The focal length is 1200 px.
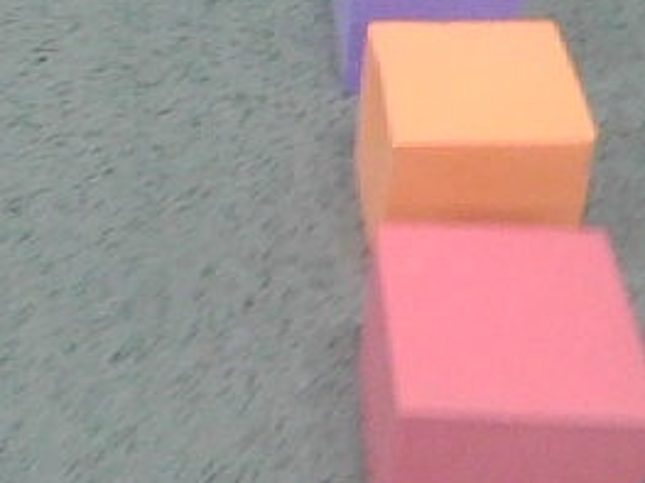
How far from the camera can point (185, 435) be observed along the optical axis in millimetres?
334

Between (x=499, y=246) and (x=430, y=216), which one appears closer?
(x=499, y=246)

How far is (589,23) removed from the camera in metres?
0.487

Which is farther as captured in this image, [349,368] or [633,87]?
[633,87]

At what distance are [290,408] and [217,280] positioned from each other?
5.3cm

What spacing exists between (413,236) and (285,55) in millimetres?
171

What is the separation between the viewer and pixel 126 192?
15.77 inches

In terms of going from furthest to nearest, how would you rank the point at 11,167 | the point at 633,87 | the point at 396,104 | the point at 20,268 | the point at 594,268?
the point at 633,87 → the point at 11,167 → the point at 20,268 → the point at 396,104 → the point at 594,268

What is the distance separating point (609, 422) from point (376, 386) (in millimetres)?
61

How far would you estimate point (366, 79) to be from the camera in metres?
0.381

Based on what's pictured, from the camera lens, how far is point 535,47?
0.369m

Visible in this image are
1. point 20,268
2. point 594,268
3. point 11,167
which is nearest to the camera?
point 594,268

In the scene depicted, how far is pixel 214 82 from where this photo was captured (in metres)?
0.446

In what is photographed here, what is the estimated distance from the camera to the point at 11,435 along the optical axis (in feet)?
1.085

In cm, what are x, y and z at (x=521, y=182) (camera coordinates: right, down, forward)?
(5.6, -1.7, 34.6)

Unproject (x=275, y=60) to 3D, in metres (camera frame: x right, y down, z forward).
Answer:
(-0.018, -0.070, 0.458)

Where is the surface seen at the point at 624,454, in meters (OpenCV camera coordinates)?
(0.067, 0.047, 0.283)

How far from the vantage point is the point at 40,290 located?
368mm

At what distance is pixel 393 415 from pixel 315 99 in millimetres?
185

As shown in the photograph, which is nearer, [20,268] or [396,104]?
[396,104]

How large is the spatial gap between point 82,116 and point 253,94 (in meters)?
0.064

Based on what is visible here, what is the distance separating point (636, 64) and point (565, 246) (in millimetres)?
184

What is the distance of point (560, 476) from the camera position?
29.0 centimetres
